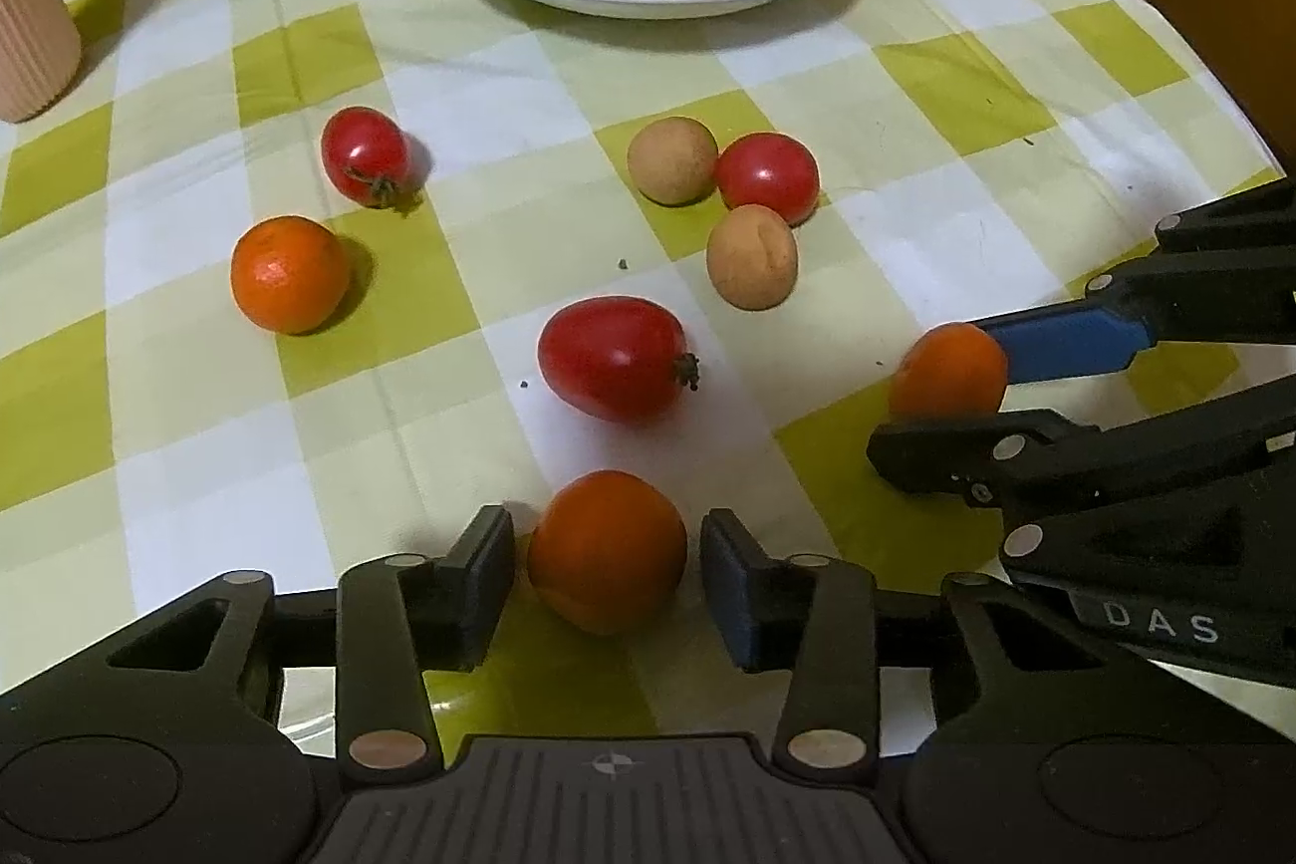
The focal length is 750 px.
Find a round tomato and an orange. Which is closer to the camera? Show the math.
Round tomato: at (611, 356), depth ≈ 16.8 cm
Orange: at (605, 558), depth ≈ 13.7 cm
Compare the depths: 13.7 < 16.8
Closer to the camera: orange
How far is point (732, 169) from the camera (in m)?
0.203
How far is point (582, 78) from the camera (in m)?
0.246
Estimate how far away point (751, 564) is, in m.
0.113
